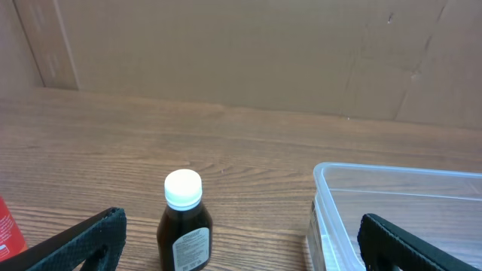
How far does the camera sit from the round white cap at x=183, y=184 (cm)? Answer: 19.5 centimeters from the camera.
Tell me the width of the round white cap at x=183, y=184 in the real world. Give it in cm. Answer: I'd estimate 2.8 centimeters.
